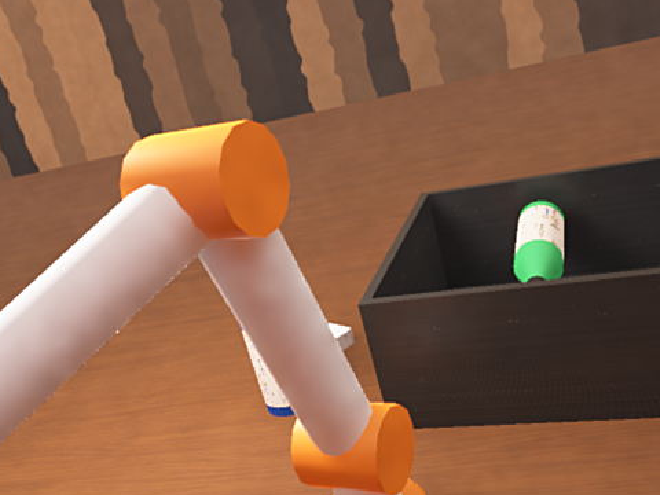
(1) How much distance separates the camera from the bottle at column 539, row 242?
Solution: 97.3 cm.
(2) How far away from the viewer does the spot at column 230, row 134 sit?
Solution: 48.5 cm.
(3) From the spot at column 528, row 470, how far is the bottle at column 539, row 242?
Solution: 33.0 cm.
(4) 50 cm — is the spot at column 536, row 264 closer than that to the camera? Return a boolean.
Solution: False
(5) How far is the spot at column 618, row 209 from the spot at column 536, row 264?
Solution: 23.0 cm.
